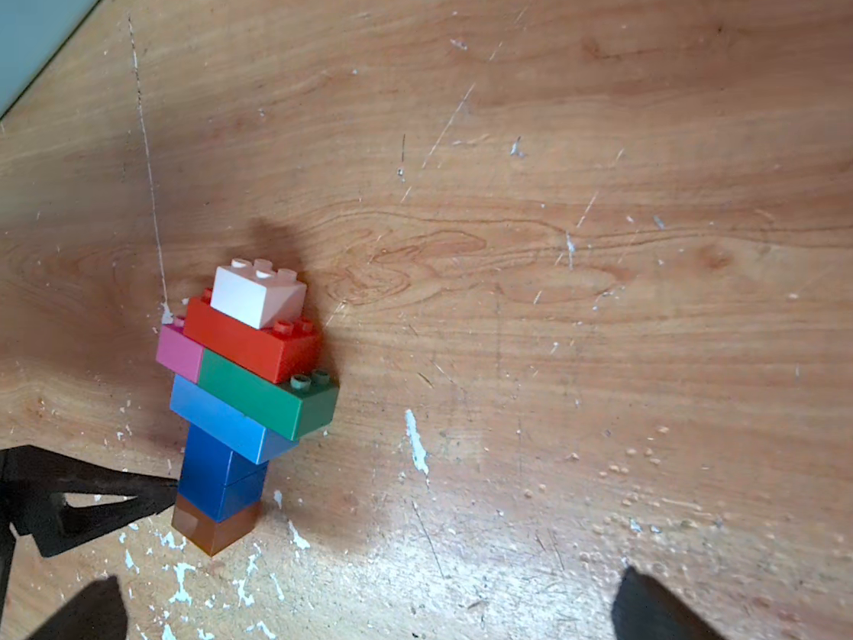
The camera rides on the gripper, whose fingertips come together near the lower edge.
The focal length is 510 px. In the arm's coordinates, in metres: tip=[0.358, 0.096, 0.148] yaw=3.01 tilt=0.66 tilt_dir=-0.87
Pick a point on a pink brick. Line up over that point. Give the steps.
Pink brick: pixel (179, 351)
Going straight down, the gripper lands at: (533, 437)
Offset right in the image ≈ -0.169 m
Offset up in the image ≈ 0.025 m
Image right, in the arm's axes = (cos(yaw), sin(yaw)) = (cos(3.01), sin(3.01)) = (-0.991, 0.131)
Image up, in the arm's axes = (-sin(yaw), cos(yaw)) = (-0.131, -0.991)
Move = offset right × image right + offset up × image up = -0.169 × (-0.991, 0.131) + 0.025 × (-0.131, -0.991) = (0.164, -0.047) m
New position = tip + move = (0.358, 0.096) + (0.164, -0.047) = (0.522, 0.049) m
Length of the move = √(0.164² + (-0.047)²) = 0.171 m
Lined up already (within 0.02 m)? 0.171 ≥ 0.02, so no
